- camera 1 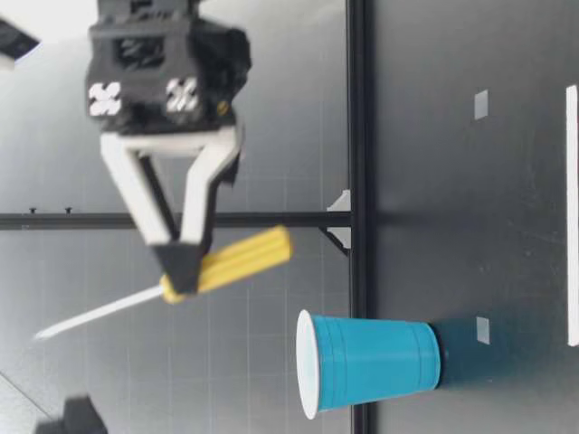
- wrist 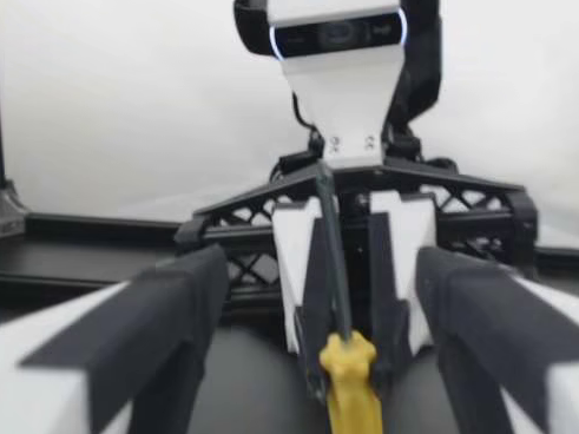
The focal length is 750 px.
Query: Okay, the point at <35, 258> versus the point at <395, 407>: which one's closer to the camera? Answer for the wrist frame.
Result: The point at <395, 407>.
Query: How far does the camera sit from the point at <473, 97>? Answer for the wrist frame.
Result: About 871 millimeters.
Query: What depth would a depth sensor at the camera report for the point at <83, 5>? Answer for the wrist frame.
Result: About 845 millimeters.
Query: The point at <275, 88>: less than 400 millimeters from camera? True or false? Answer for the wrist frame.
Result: False.
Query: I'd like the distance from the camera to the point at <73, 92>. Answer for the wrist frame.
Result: About 879 millimeters.
